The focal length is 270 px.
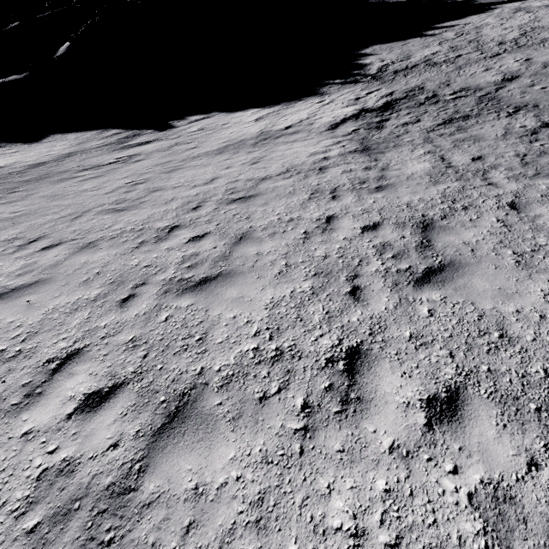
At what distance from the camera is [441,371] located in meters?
3.29

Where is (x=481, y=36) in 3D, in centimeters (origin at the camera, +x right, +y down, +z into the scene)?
(1902, -2186, 2520)

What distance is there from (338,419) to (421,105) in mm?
18077

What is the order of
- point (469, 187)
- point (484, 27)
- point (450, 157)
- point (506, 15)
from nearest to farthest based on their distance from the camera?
point (469, 187) → point (450, 157) → point (484, 27) → point (506, 15)

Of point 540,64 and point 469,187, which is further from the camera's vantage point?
point 540,64

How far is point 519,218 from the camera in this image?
5.85 meters

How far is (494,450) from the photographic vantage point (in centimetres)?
260

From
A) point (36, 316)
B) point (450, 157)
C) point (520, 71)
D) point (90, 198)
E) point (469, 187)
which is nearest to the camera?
point (36, 316)

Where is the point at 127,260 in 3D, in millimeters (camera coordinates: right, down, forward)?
(-3377, -325, 6301)

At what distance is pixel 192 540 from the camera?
2309 millimetres

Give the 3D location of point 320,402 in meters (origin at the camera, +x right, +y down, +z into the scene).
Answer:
(0.53, 1.47, 3.14)

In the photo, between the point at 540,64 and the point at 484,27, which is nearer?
the point at 540,64

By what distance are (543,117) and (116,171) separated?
62.8ft

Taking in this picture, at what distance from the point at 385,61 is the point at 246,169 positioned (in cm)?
2374

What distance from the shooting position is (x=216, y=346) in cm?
398

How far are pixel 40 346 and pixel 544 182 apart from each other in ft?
37.7

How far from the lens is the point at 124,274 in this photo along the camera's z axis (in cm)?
584

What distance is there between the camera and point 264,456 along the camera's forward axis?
9.05 feet

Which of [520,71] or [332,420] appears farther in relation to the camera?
[520,71]

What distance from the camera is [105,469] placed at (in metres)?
2.82

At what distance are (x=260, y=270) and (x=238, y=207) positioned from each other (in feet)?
11.1

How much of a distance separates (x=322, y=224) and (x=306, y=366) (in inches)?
158

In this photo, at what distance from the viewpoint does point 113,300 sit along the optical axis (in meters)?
5.13
